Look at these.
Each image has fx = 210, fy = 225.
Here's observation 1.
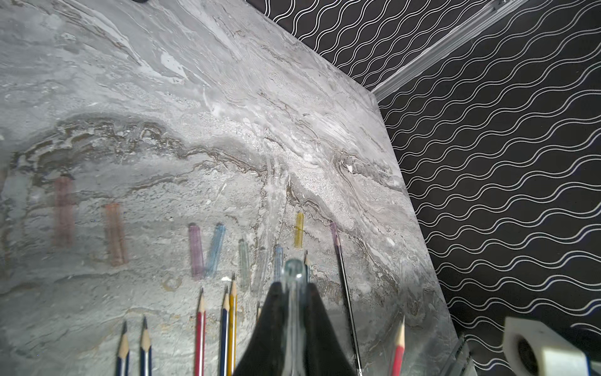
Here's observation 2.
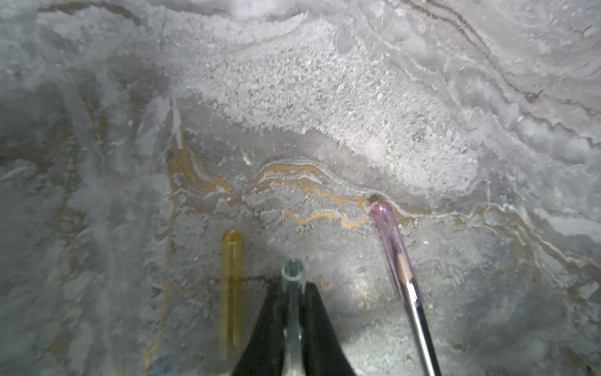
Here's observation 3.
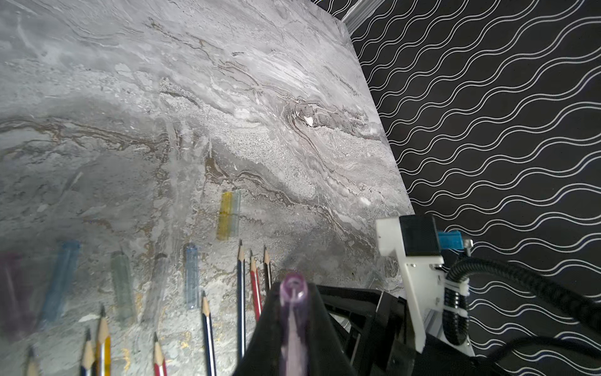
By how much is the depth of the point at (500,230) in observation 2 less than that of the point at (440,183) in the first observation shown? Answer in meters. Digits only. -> 0.491
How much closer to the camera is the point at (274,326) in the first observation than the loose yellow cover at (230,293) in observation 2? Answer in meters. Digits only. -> 0.021
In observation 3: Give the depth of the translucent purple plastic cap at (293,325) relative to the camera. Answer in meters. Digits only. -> 0.079
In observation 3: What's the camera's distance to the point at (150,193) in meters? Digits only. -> 0.183
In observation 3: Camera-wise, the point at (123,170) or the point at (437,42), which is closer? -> point at (123,170)
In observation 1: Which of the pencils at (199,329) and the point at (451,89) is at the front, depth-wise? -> pencils at (199,329)
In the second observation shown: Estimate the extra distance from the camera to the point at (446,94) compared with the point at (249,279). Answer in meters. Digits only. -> 0.022
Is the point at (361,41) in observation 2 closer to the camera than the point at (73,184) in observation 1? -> Yes.
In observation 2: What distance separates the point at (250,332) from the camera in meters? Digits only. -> 0.090
